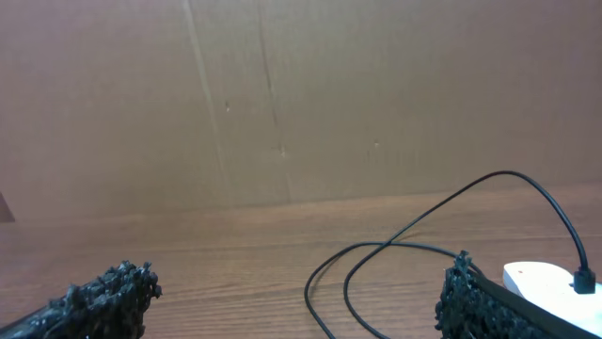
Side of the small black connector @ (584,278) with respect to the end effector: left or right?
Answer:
Right
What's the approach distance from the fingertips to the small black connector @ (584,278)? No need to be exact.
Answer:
13 cm
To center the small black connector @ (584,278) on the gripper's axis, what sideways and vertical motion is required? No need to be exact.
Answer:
Right 25 cm and down 12 cm
